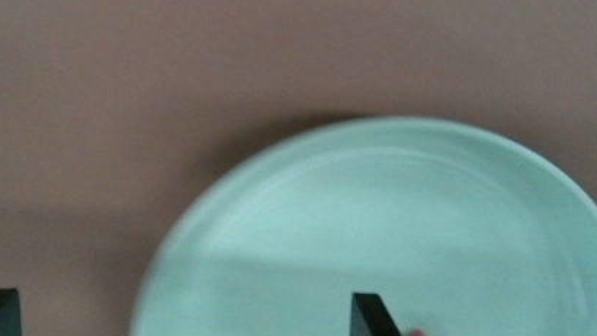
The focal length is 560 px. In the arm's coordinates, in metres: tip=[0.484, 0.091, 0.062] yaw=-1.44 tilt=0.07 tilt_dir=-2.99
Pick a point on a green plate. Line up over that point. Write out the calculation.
Green plate: pixel (384, 246)
Where the gripper would land: (197, 229)
Offset right in the picture ≈ 0.075 m
Offset up in the picture ≈ -0.012 m
Picture right, in the arm's axes = (cos(yaw), sin(yaw)) = (cos(-1.44), sin(-1.44)) = (0.130, -0.991)
Picture up, in the arm's axes = (-sin(yaw), cos(yaw)) = (0.991, 0.130)
Move = offset right * picture right + offset up * picture up = 0.075 * (0.130, -0.991) + (-0.012) * (0.991, 0.130) = (-0.002, -0.076) m
Target = tip + move = (0.484, 0.091) + (-0.002, -0.076) = (0.482, 0.015) m
Length of the move = sqrt((-0.002)^2 + (-0.076)^2) = 0.076 m
Lined up before moving (within 0.02 m)? 0.076 >= 0.02, so no
